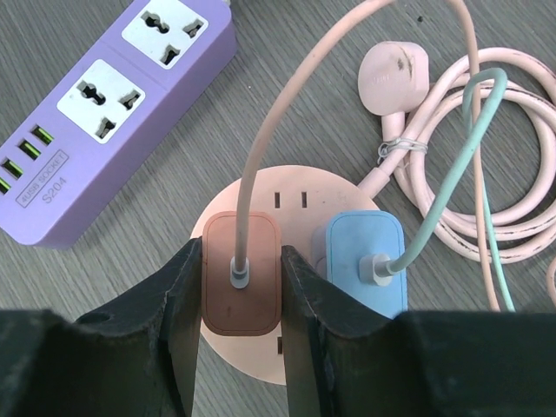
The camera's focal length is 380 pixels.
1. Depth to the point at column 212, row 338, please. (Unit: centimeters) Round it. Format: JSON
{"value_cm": 17}
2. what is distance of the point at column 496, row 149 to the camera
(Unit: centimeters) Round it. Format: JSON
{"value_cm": 22}
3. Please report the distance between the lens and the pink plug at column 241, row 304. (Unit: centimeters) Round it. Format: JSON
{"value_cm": 13}
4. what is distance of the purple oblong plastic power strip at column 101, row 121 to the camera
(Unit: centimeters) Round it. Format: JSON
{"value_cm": 18}
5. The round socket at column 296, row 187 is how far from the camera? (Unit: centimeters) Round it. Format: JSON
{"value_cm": 18}
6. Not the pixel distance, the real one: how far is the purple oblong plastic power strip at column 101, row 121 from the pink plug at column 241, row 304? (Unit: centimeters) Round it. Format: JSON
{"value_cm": 12}
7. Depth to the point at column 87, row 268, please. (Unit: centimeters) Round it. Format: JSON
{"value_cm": 20}
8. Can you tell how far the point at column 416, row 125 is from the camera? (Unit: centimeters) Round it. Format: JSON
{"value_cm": 20}
